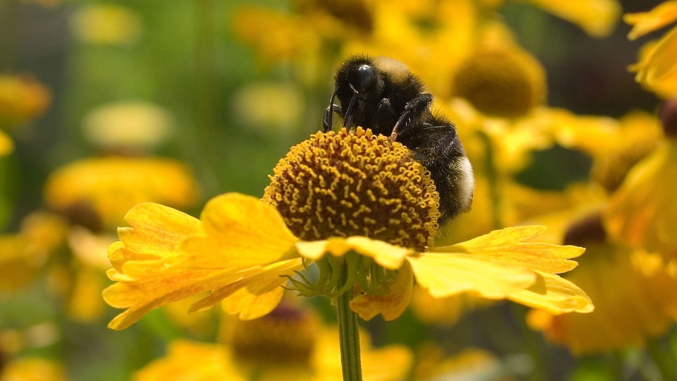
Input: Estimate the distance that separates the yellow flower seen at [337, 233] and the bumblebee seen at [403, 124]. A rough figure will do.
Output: 2 centimetres
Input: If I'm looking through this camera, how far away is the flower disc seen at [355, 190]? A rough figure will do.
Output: 12 centimetres
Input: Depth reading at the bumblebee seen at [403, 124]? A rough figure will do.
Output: 13 centimetres
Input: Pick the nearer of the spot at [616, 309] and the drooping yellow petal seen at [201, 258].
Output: the drooping yellow petal seen at [201, 258]
